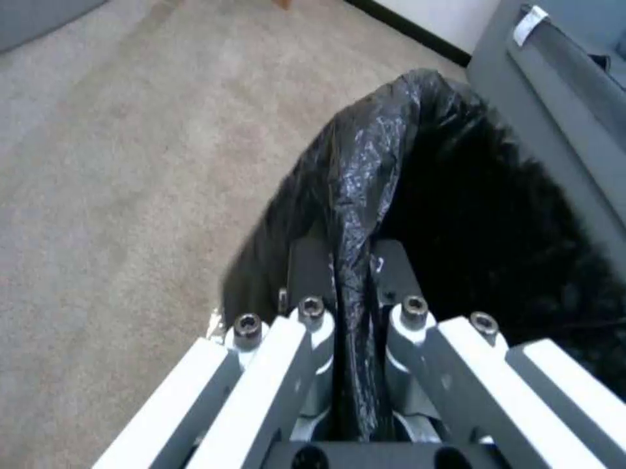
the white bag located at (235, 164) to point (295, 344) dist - can't see any white bag
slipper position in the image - not in view
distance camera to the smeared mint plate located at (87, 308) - not found
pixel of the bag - (355, 195)
